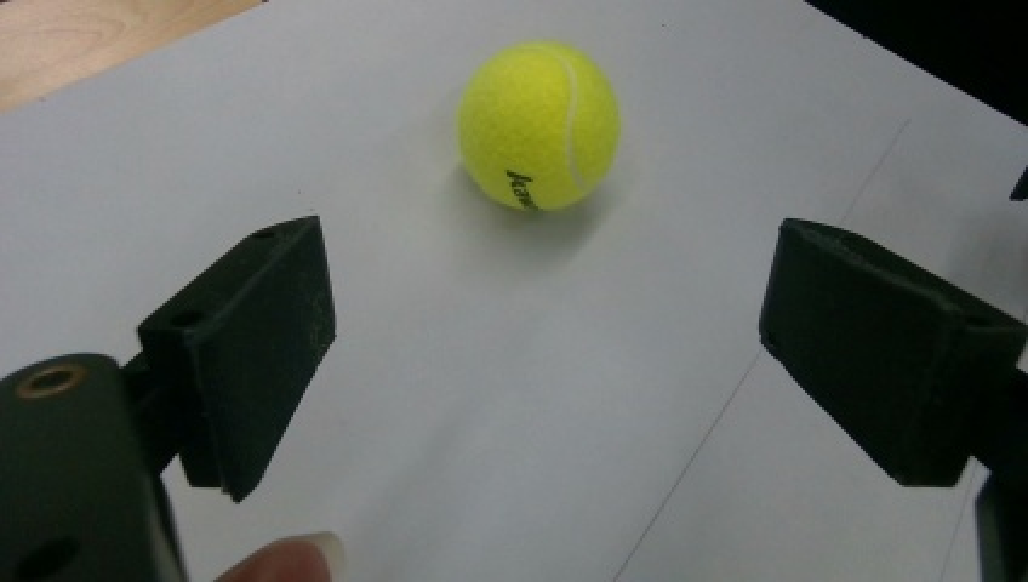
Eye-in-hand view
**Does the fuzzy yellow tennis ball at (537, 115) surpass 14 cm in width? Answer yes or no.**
no

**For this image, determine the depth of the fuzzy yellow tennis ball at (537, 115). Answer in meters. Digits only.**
0.186

